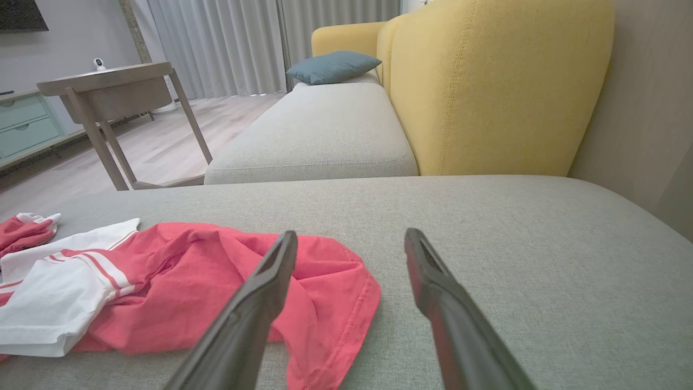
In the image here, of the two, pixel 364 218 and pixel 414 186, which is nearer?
pixel 364 218

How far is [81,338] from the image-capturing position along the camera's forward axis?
0.228 metres

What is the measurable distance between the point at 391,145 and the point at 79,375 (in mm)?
673

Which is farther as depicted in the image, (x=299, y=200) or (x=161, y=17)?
(x=161, y=17)

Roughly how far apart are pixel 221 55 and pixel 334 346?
4.175 m

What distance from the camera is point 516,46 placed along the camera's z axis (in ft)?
1.453

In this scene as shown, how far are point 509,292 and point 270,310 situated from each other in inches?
9.82

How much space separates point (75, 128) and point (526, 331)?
2.939m

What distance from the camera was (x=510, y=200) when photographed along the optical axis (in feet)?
1.262

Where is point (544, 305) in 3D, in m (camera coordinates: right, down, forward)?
(0.179, 0.081, 0.237)

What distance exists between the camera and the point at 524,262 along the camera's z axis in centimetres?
28.0

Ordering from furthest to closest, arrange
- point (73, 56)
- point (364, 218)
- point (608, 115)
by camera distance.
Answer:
point (73, 56) > point (608, 115) > point (364, 218)

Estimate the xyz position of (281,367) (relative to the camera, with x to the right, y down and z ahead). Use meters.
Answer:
(-0.052, 0.120, 0.211)

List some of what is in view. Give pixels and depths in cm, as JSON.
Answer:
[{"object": "yellow backrest", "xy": [487, 81], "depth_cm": 47.9}, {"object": "red cloth", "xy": [325, 293], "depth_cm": 22.5}]

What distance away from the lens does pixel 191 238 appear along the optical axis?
0.830 feet

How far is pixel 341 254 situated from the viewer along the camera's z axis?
276 mm

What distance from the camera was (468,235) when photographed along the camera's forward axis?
0.319 m

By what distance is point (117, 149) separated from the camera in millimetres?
1272
